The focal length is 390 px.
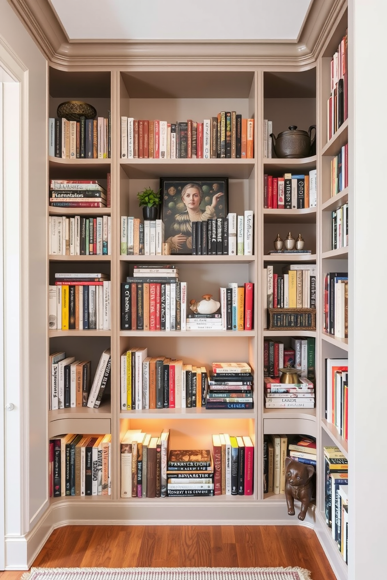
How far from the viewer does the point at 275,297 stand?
2197mm

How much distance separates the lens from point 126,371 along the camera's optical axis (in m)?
2.18

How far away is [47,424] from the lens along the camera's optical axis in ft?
6.89

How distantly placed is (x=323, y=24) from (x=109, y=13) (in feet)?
3.27

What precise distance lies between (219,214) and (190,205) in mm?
187

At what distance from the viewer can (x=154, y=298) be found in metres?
2.18

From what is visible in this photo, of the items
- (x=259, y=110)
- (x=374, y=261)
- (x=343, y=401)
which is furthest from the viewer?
(x=259, y=110)

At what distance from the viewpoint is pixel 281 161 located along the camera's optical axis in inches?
84.8

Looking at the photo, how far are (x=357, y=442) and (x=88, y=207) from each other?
1.71 meters

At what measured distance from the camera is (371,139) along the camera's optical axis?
4.14ft

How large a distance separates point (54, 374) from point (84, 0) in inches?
72.0

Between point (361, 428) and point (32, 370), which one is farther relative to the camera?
point (32, 370)

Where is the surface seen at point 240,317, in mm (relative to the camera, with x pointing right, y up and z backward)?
(262, -156, -2191)

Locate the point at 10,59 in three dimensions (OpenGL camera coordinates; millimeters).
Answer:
(-785, 989, -1682)

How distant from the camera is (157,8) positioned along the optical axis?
70.1 inches

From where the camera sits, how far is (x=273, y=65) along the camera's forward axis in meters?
2.12

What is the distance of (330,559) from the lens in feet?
6.01

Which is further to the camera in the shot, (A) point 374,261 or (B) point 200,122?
(B) point 200,122

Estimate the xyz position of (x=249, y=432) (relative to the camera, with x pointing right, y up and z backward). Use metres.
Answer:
(0.34, -0.86, -2.38)

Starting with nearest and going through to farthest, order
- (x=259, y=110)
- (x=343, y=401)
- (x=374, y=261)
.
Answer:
(x=374, y=261) → (x=343, y=401) → (x=259, y=110)

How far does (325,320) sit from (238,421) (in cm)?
88

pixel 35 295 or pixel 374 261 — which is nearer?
pixel 374 261

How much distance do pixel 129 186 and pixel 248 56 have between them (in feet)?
3.23
